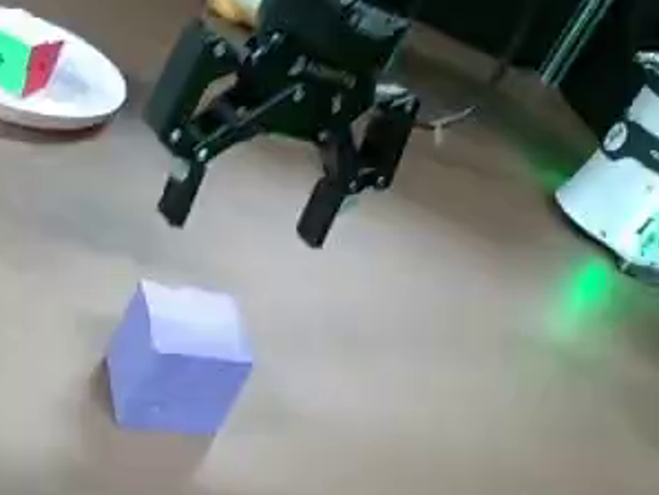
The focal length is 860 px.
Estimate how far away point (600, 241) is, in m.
1.05
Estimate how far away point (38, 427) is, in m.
0.45
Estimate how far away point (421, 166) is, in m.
1.01
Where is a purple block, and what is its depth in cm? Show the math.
Position in the image: (178, 356)
Edge pixels: (169, 428), (190, 288)
Apparent span = sqrt((190 - 169)^2 + (428 - 288)^2) = 142 px
Actual span: about 8.0 cm
Distance = focal length * actual span / apparent span = 860 * 8.0 / 142 = 48.5 cm
